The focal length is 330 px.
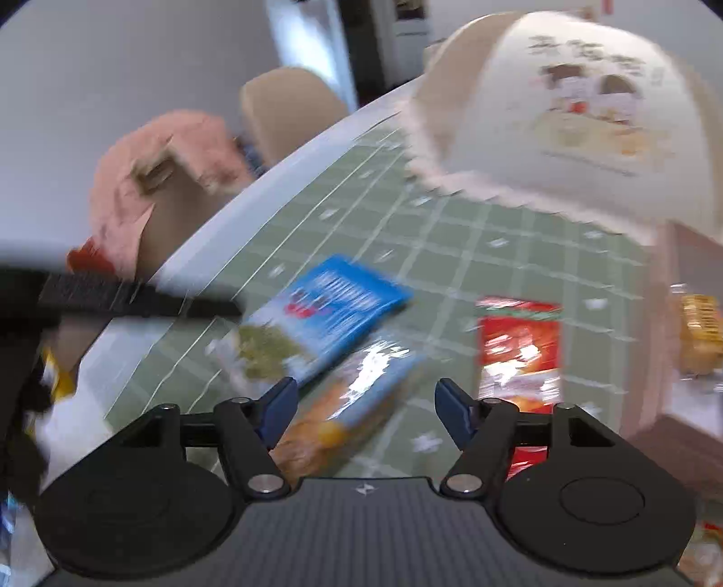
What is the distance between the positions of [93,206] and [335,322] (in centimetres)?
88.8

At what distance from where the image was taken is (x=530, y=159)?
0.327 meters

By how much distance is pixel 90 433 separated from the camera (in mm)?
223

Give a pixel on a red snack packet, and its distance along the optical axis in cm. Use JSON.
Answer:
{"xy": [520, 342], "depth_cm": 21.9}

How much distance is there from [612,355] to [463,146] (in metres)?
0.290

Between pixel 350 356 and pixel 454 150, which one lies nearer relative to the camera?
pixel 350 356

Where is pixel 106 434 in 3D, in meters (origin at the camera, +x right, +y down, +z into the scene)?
(-0.235, 0.119, 0.221)

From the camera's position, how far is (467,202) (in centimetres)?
35.1

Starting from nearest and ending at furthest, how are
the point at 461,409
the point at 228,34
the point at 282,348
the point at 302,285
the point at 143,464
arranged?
the point at 143,464 → the point at 461,409 → the point at 282,348 → the point at 302,285 → the point at 228,34

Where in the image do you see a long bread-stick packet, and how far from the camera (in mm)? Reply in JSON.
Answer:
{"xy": [357, 393], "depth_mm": 193}

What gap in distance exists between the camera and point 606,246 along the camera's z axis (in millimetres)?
272

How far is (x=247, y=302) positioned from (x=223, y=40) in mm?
2252

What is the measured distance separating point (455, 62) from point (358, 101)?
9.706 feet

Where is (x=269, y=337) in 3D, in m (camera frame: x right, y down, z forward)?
(-0.073, 0.025, 0.246)

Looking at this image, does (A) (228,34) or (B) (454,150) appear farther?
(A) (228,34)

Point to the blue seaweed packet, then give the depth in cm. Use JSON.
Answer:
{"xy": [330, 311], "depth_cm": 25.2}

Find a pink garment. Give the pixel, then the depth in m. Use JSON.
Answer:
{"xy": [158, 172], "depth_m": 0.739}

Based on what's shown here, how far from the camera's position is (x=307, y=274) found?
0.289m

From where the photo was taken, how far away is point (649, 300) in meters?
0.202

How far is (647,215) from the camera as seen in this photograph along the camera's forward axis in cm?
26.5

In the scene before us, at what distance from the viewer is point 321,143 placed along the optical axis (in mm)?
543
